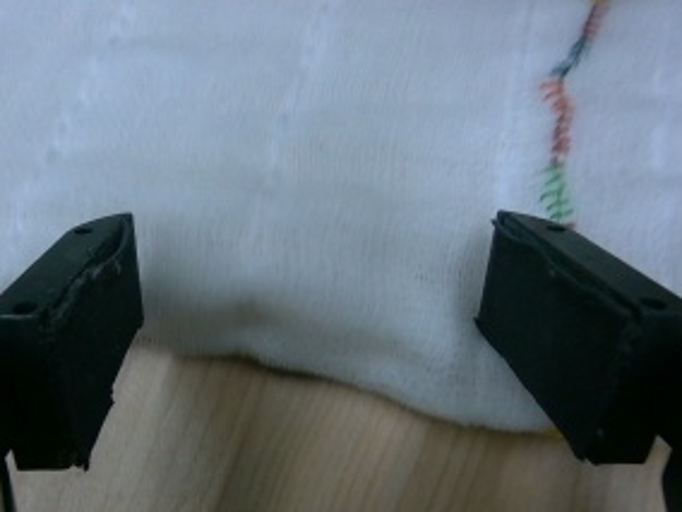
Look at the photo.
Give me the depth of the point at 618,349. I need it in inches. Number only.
2.8
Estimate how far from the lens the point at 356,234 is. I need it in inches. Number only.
4.1
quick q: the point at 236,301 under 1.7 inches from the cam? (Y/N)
N.
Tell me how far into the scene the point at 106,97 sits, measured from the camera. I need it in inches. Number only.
5.0
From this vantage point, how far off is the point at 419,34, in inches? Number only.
5.4
